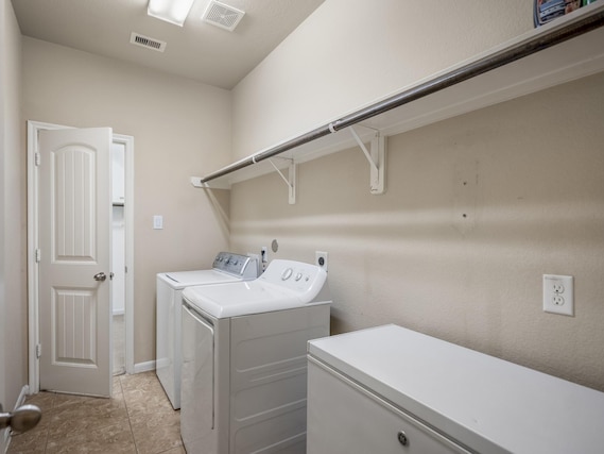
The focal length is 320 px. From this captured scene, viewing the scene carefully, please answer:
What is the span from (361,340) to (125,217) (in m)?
2.37

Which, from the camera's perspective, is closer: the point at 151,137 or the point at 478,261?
the point at 478,261

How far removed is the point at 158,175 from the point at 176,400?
185 centimetres

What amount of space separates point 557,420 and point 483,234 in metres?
0.63

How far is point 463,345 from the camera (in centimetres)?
124

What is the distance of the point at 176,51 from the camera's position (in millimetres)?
2542

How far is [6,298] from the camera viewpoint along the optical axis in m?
1.84

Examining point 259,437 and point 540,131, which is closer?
point 540,131

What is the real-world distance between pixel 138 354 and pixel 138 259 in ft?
2.72

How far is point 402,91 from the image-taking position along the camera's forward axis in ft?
3.74

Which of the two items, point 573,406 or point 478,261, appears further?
point 478,261

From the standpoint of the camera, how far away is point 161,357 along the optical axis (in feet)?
8.17

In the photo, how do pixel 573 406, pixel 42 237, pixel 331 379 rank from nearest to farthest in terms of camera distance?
pixel 573 406 < pixel 331 379 < pixel 42 237

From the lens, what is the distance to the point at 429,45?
1381 mm

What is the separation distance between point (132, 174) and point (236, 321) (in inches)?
77.4

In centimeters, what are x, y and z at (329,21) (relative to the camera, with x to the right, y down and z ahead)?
(17, -127, 195)

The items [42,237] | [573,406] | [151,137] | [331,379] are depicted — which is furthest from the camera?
[151,137]

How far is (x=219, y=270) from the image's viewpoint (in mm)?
2785

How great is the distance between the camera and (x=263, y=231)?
2.62m

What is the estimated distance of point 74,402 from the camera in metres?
2.27

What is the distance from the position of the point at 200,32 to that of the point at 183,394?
243cm

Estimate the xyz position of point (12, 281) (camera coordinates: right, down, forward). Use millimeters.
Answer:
(-1864, 348, 1995)

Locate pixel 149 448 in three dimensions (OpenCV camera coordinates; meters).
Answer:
(-0.89, 1.28, 1.82)
